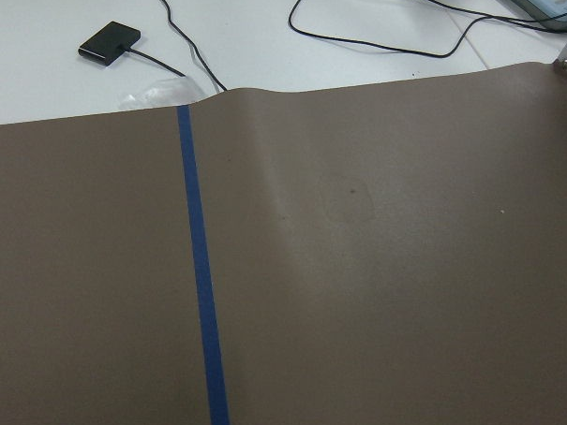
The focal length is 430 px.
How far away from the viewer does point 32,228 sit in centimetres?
30.7

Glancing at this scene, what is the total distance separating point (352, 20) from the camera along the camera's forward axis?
2.130ft

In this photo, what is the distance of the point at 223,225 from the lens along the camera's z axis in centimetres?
31.5

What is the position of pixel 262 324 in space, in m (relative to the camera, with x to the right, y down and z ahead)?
(-0.013, 0.071, 0.276)

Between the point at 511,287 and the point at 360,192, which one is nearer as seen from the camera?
the point at 511,287

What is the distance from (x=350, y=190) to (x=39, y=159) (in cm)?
24.5

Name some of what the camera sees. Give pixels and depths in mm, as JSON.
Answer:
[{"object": "small black box", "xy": [110, 37], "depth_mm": 575}]

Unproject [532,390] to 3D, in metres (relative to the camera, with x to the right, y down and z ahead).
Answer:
(0.151, 0.108, 0.261)

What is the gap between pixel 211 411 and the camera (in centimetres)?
24.7

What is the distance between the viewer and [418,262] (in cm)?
30.6

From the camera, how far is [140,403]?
24.8 centimetres

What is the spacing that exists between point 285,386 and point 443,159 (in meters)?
0.222

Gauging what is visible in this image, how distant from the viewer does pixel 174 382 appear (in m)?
0.255

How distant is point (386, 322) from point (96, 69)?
48.2 centimetres

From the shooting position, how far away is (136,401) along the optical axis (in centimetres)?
24.9

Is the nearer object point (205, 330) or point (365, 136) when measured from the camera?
point (205, 330)

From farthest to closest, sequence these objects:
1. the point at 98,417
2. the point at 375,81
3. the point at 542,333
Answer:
the point at 375,81, the point at 542,333, the point at 98,417

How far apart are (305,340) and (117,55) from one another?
0.472 meters
